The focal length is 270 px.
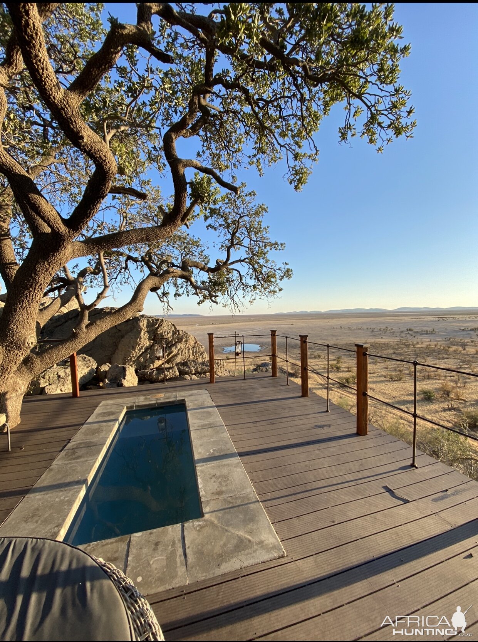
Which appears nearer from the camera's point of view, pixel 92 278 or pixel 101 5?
pixel 101 5

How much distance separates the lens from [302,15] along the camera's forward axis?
2855 mm

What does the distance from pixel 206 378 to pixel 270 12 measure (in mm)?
6909

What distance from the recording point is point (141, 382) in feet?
26.1

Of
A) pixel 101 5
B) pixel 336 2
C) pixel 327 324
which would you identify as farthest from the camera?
pixel 327 324

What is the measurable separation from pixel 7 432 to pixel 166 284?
5.02 meters

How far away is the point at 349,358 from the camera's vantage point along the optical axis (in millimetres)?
16359

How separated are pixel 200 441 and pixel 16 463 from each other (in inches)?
89.2

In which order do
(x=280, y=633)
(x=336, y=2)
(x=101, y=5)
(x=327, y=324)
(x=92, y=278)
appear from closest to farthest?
(x=280, y=633)
(x=336, y=2)
(x=101, y=5)
(x=92, y=278)
(x=327, y=324)

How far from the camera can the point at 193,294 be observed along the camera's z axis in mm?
7988

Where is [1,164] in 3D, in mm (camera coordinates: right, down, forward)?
(-2672, -1761, 2980)

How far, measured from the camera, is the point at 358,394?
371cm

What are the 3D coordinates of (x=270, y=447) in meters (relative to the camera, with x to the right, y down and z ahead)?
(0.42, 1.67, 3.50)

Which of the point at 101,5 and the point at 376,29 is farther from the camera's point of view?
the point at 101,5

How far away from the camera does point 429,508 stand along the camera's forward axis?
2.34 m

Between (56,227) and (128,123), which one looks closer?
(56,227)

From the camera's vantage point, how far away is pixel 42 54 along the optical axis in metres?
2.45

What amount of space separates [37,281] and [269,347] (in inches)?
702

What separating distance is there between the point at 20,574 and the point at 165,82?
5.43m

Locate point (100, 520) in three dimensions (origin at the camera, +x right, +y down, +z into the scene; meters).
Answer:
(-1.40, 2.02, 2.68)

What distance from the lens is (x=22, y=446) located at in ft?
12.2

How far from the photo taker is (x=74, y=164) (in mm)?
5641

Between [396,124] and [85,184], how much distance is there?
19.7 feet
